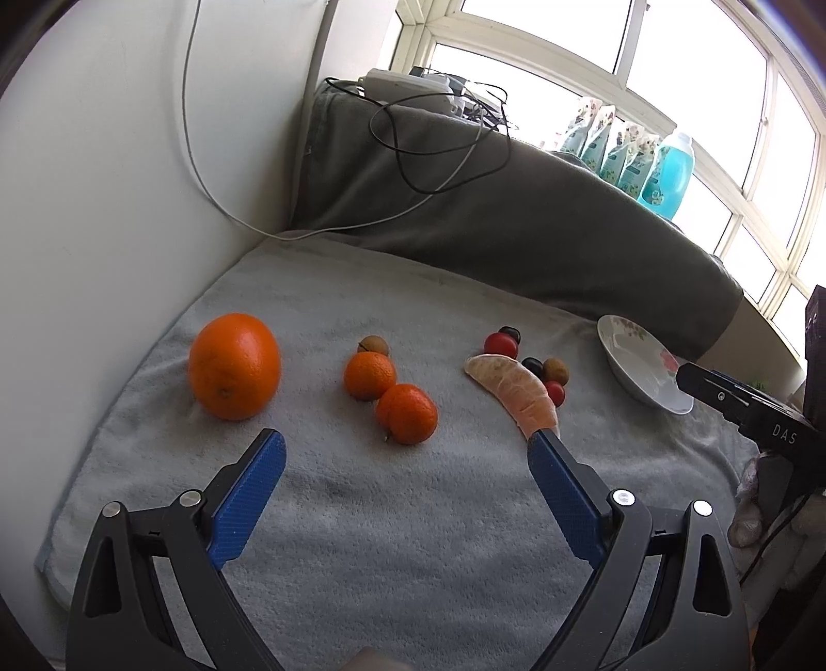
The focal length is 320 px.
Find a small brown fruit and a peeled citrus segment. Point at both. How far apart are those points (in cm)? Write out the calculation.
Small brown fruit: at (374, 343), depth ≈ 24.6 cm
Peeled citrus segment: at (526, 399), depth ≈ 24.8 cm
Offset across the image ≈ 13.2 cm
Depth offset = 24.8 - 24.6 = 0.2 cm
Distance = √(offset across the image² + depth offset²) = √(13.2² + 0.2²) = 13.2 cm
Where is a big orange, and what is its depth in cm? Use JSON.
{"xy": [233, 357], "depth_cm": 16.0}
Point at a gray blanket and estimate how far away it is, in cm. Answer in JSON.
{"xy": [434, 555], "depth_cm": 15.0}
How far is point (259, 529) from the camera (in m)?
0.137
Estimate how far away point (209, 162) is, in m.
0.206
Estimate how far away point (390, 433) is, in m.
0.209
